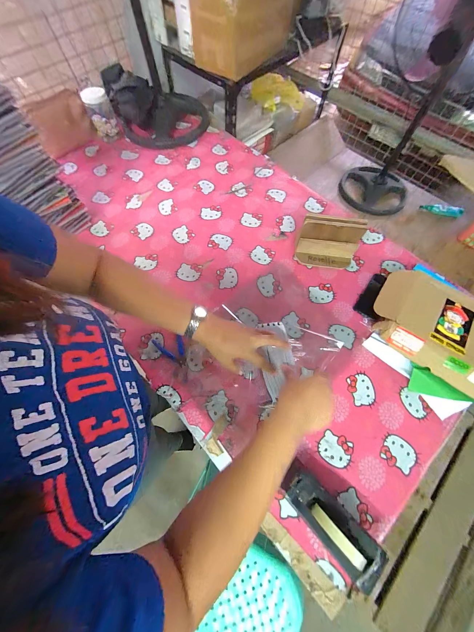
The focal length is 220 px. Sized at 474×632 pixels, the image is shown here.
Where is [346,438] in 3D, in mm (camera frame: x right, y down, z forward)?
(275, 307, 550)

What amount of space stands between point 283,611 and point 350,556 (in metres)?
0.339

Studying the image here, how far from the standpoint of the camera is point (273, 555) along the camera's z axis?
56.5 cm

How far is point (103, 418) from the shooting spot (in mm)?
227

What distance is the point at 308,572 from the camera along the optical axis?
0.452 m

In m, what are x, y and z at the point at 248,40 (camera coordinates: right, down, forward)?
(0.044, -1.084, 0.864)

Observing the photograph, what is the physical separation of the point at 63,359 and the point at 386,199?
1632 millimetres

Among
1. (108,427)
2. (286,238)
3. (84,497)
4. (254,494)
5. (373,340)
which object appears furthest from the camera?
(286,238)

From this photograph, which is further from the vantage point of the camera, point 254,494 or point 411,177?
point 411,177

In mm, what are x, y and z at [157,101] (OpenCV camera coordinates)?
(-359, -969, 992)

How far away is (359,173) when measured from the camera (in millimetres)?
1321

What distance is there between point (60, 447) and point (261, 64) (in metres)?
1.437

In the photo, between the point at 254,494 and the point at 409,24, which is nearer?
the point at 254,494

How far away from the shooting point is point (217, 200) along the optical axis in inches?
34.08

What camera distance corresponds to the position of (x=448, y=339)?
0.562 metres

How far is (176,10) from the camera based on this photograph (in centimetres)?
83.8

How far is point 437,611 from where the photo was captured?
849mm

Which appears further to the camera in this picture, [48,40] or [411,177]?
[411,177]

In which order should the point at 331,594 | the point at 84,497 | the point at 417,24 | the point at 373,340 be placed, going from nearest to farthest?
the point at 84,497 → the point at 331,594 → the point at 373,340 → the point at 417,24

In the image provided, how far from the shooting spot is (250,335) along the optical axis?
392mm

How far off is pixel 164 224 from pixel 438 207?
4.895 feet

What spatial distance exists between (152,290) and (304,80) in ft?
6.231

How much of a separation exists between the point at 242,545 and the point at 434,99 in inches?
66.90
